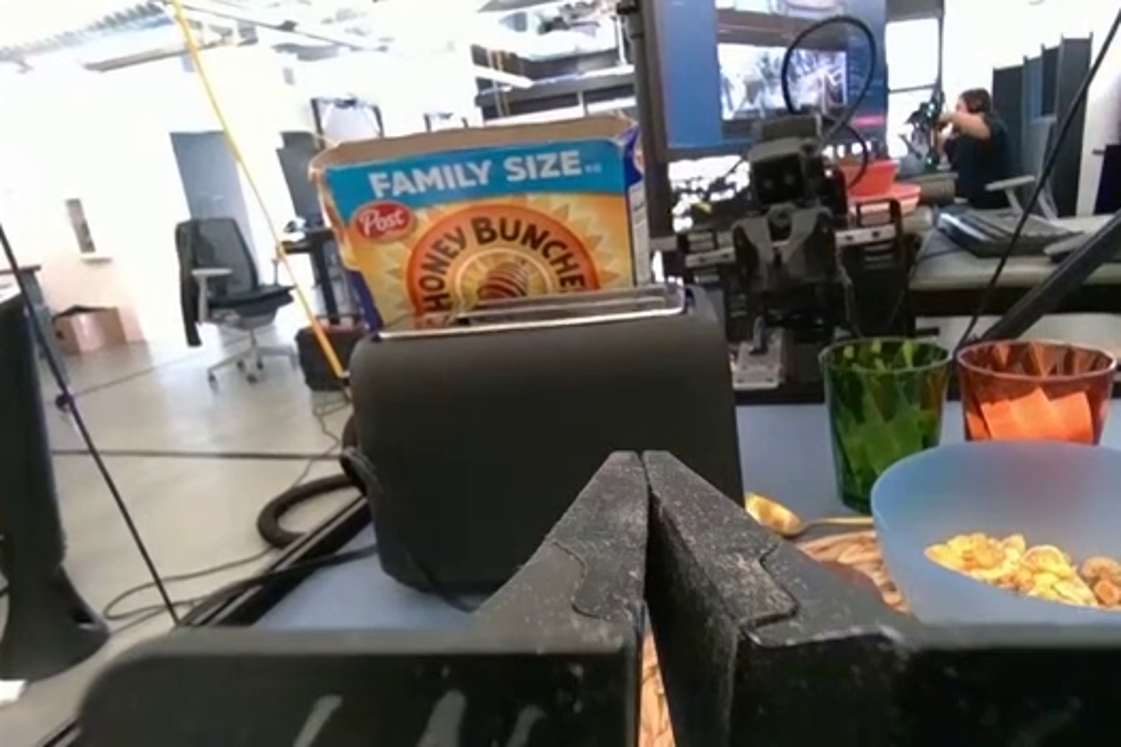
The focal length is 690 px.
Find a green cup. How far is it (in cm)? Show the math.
Position in the image: (885, 374)
Edges: (832, 430), (940, 415)
Size in pixels = √((940 - 832)² + (430 - 415)²) = 109 px
Physical size ≈ 7.1 cm
Distance = focal length × physical size / size in pixels = 690 × 7.1 / 109 = 44.9 cm
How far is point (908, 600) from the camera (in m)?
0.329
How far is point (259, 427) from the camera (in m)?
3.498
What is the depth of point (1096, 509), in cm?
37.7
